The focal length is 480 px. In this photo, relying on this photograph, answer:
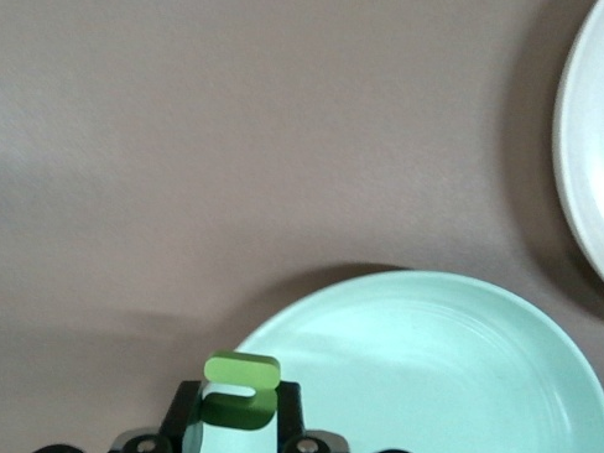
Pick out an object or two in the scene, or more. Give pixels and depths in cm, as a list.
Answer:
- green plate (463, 435): 23.0 cm
- lime green letter (243, 369): 14.6 cm

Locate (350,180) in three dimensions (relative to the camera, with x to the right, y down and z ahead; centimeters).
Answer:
(2.2, -2.1, 22.0)

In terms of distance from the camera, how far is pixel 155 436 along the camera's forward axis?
0.123 m

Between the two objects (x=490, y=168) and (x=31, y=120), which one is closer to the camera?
(x=31, y=120)

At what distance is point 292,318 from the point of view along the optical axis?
0.193 m

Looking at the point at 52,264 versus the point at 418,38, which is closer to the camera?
the point at 52,264

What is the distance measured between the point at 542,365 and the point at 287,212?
134 mm

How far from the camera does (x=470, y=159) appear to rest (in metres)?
0.229

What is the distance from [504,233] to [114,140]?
184 millimetres

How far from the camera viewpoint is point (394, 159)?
0.223 meters

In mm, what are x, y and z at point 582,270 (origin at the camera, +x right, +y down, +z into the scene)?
(136, 22, 242)

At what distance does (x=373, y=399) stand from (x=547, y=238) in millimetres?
114

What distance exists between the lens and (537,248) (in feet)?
0.778

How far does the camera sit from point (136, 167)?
0.204 meters

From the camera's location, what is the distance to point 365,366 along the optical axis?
220 millimetres

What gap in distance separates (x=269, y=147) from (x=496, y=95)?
0.358 feet

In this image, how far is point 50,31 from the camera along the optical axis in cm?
19.6
